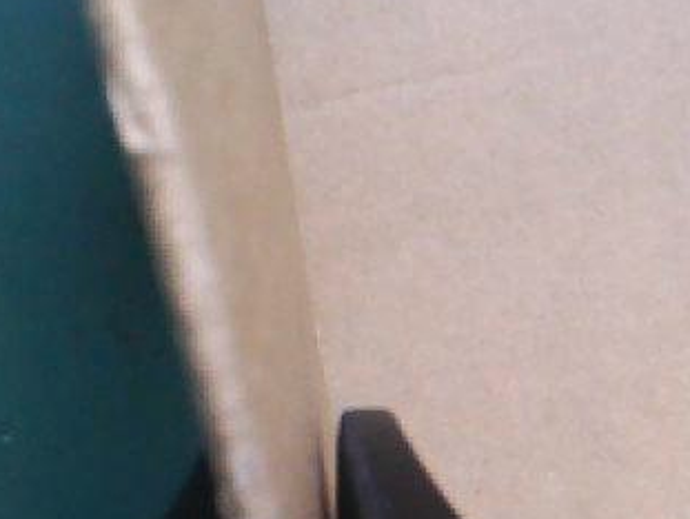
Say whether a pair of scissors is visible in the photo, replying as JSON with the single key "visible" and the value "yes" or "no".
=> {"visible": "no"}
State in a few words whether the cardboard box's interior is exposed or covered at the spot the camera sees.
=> exposed
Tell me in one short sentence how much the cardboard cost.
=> I can't tell the cardboard's cost from a photo.
Say how far the box near (593, 171) is from point (189, 493). [metres]
=> 0.103
Roughly how far is point (473, 143) from point (9, 218) in the actual scene in metres?
=> 0.074
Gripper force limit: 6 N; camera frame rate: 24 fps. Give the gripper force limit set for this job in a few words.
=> 6 N
Report the depth value at the box near (593, 171). [metres]
=> 0.180
